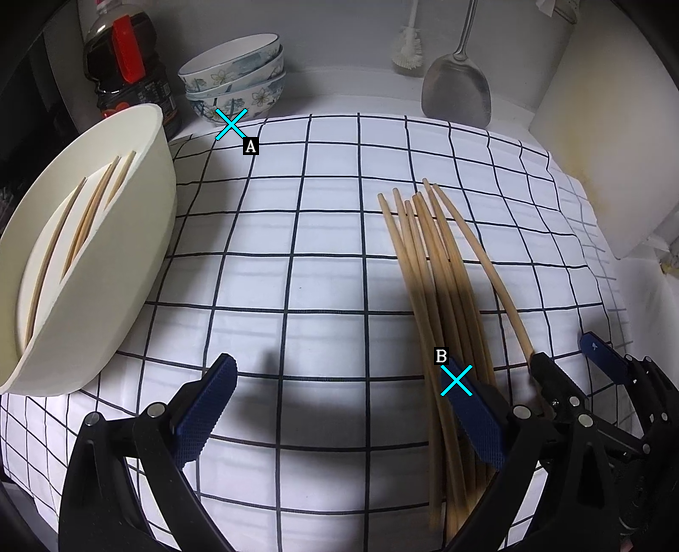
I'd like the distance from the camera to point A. 22.8 centimeters
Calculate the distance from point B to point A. 30.3 centimeters
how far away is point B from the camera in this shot 9.4 centimeters
